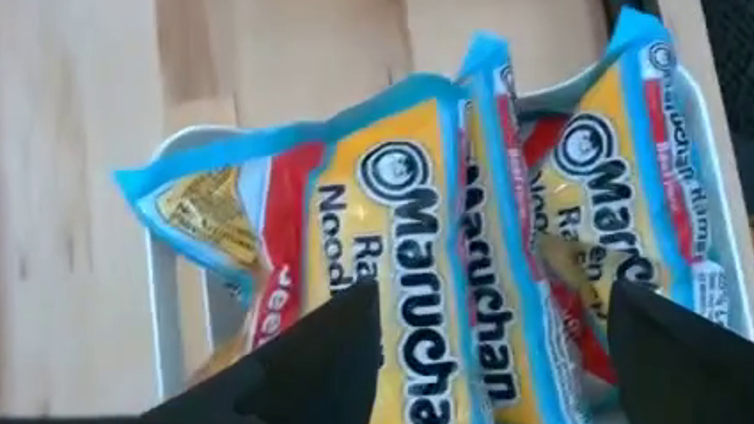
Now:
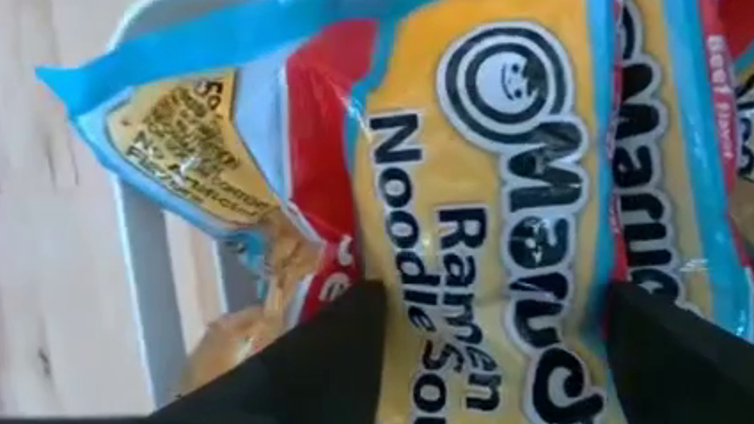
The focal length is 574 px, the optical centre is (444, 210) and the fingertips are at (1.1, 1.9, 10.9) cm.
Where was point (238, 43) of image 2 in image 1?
[239, 153]
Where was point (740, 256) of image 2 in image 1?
[534, 273]
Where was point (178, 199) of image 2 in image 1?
[200, 242]
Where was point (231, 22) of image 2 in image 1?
[235, 142]
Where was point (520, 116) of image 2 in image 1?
[402, 185]
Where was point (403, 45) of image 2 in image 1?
[339, 151]
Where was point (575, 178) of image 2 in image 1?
[434, 219]
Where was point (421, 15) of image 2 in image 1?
[350, 137]
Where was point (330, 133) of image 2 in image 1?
[292, 197]
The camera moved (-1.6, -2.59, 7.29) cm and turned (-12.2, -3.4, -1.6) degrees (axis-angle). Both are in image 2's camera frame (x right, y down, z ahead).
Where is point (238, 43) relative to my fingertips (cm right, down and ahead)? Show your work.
Match in image 1: (239, 153)
Lens distortion: small
Corrected for the turn = (239, 153) rotated by (12.2, 3.4, 1.6) degrees = (272, 22)
Shift in x = 272 - 238 = 34 px
Pixels from centre = 272 - 444 = -172 px
Depth = (focal length * move right - pixels from centre * move ahead) / shift = (574 * (-1.6) - (-172) * 7.29) / 34 = (-918.4 - (-1253.88)) / 34 = 335.48 / 34 = 9.9 cm
Right of the camera = (x - centre x) * depth / focal length = (238 - 444) * 9.9 / 574 = -3.6 cm
Down from the camera = (y - centre y) * depth / focal length = (43 - 210) * 9.9 / 574 = -2.9 cm
From the fingertips = (right, down, depth) - fingertips = (-3.6, -2.9, 9.9) - (1.1, 1.9, 10.9) = (-4.7, -4.8, -1.0) cm
Between the fingers? no
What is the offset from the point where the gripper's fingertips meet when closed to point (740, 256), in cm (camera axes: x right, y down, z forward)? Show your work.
Match in image 1: (534, 273)
Lens distortion: small
Corrected for the turn = (534, 273) rotated by (12.2, 3.4, 1.6) degrees = (569, 153)
Shift in x = 569 - 740 = -171 px
Pixels from centre = 569 - 444 = 125 px
Depth = (focal length * move right - pixels from centre * move ahead) / shift = (574 * (-1.6) - 125 * 7.29) / (-171) = (-918.4 - 911.25) / (-171) = -1829.65 / (-171) = 10.7 cm
Right of the camera = (x - centre x) * depth / focal length = (740 - 444) * 10.7 / 574 = 5.5 cm
Down from the camera = (y - centre y) * depth / focal length = (256 - 210) * 10.7 / 574 = 0.9 cm
From the fingertips = (right, down, depth) - fingertips = (5.5, 0.9, 10.7) - (1.1, 1.9, 10.9) = (4.4, -1.0, -0.2) cm
Between the fingers? maybe
